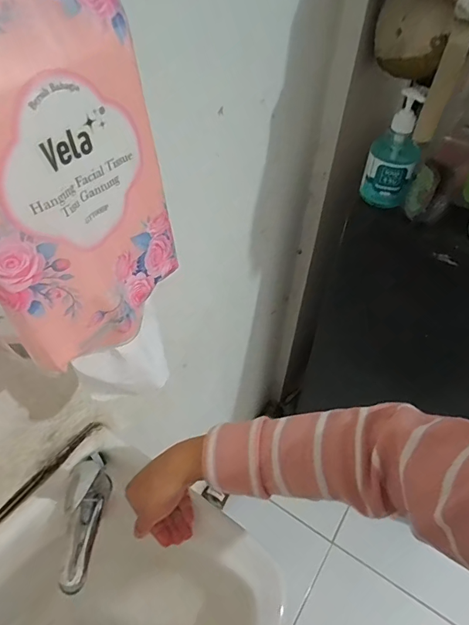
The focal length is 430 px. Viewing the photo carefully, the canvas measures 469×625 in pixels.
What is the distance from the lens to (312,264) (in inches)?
39.54

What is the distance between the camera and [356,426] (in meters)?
0.357

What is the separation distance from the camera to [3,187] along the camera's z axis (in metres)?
0.227

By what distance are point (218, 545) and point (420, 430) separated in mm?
311

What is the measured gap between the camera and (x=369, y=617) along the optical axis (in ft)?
3.810

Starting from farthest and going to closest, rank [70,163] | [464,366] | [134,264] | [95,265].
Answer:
[464,366]
[134,264]
[95,265]
[70,163]

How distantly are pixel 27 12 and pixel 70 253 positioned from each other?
0.126m

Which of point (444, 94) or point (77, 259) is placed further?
point (444, 94)

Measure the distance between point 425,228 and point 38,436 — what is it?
2.003 feet

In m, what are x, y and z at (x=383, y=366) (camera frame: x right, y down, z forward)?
(0.370, 0.134, 1.041)

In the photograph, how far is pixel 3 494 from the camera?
1.562 feet

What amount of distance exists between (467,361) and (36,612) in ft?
2.750

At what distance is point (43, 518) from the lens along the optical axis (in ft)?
1.659

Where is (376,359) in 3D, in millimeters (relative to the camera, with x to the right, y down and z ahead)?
(353, 118, 1043)

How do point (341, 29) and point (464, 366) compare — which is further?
point (464, 366)

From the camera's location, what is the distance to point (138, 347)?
1.221 feet

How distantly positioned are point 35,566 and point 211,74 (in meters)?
0.657

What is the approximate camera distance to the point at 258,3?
0.527 meters

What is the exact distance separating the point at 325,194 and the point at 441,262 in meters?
0.287

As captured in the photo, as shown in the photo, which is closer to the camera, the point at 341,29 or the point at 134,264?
the point at 134,264

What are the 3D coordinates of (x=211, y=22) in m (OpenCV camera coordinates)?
(-0.028, -0.368, 0.547)

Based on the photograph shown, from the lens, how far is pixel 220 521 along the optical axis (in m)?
0.514

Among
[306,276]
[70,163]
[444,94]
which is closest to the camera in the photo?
[70,163]
